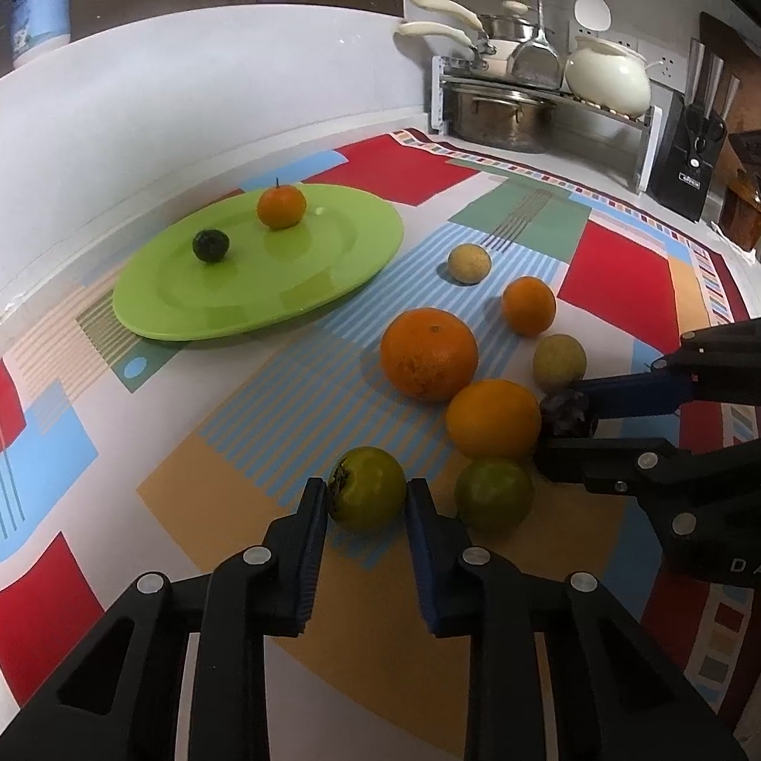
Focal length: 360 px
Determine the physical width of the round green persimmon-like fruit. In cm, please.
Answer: 2.5 cm
